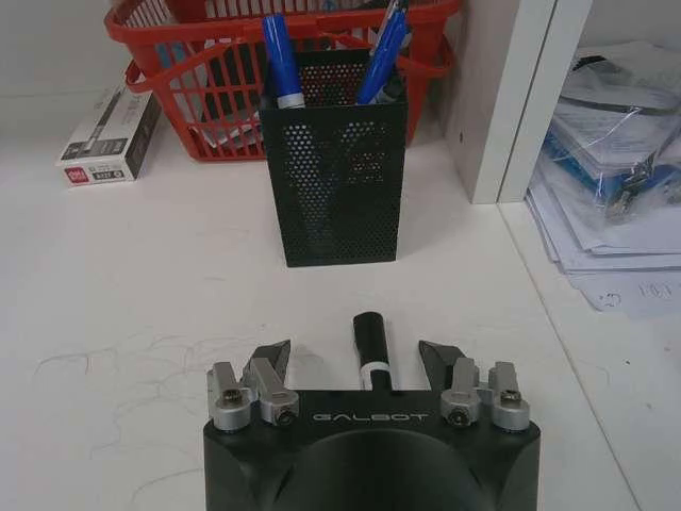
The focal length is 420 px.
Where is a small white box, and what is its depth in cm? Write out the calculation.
Position in the image: (104, 151)
Opposite edges: (78, 127), (145, 150)
Span in pixels = sqrt((145 - 78)^2 + (150 - 127)^2) = 71 px
Real span: about 6.3 cm
Distance from the camera = focal length * real span / span in pixels = 420 * 6.3 / 71 = 37.3 cm
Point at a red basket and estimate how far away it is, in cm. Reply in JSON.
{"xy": [197, 50], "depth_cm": 27.5}
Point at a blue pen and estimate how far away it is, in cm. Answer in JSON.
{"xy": [381, 63], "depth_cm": 22.1}
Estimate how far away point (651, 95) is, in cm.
34.6
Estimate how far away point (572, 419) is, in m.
0.20
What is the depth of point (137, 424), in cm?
20.6
